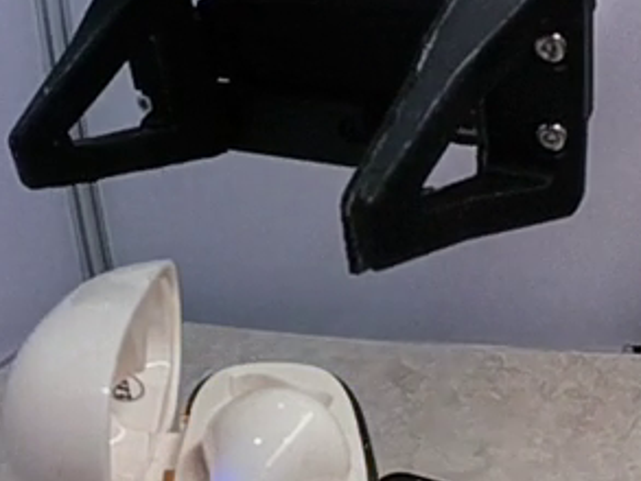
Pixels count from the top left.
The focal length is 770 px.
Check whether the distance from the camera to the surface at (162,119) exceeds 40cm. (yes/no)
No

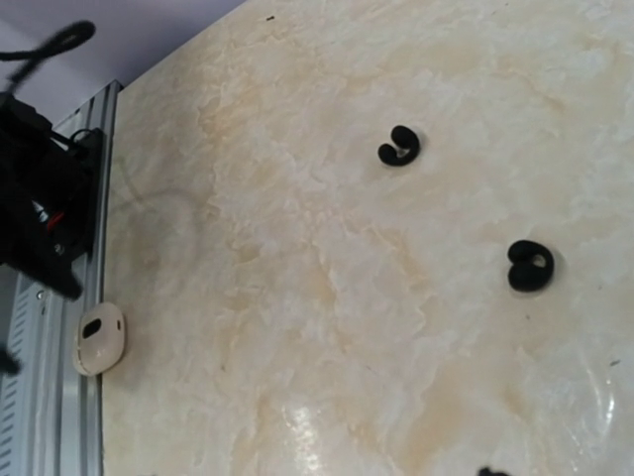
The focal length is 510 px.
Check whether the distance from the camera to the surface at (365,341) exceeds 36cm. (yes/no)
No

